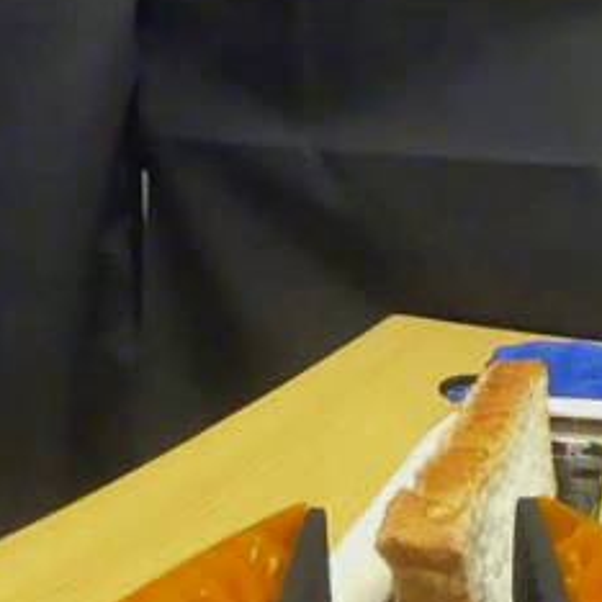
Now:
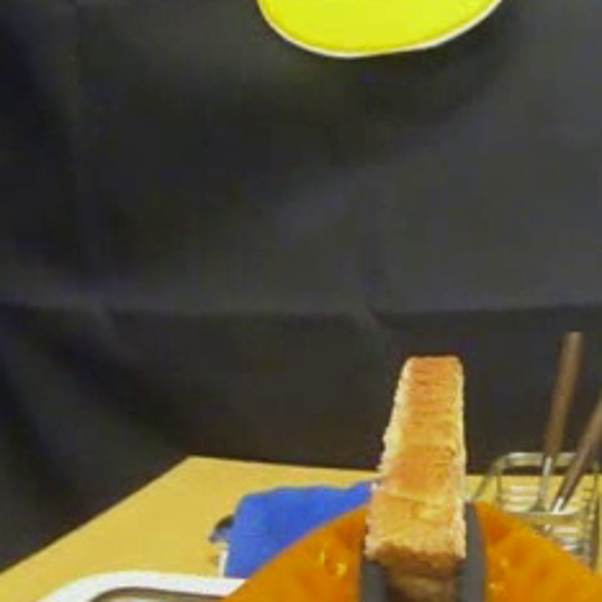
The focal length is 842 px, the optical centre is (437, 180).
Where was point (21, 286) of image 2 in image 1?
[221, 122]
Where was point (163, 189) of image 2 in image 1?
[401, 31]
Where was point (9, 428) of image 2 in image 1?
[182, 277]
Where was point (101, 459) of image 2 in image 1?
[290, 314]
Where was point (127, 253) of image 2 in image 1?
[351, 97]
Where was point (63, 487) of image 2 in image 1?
[238, 347]
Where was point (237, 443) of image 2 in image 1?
[452, 300]
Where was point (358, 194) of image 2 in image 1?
out of view
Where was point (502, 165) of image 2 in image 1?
out of view
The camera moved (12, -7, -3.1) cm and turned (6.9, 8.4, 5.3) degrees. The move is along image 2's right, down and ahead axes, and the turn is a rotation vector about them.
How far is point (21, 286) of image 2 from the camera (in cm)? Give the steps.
In image 1: (221, 122)
Lens distortion: too large to triangulate
Estimated depth ≈ 90.1 cm
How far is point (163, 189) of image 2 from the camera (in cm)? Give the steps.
In image 1: (401, 31)
Lens distortion: too large to triangulate
Estimated depth ≈ 84.7 cm
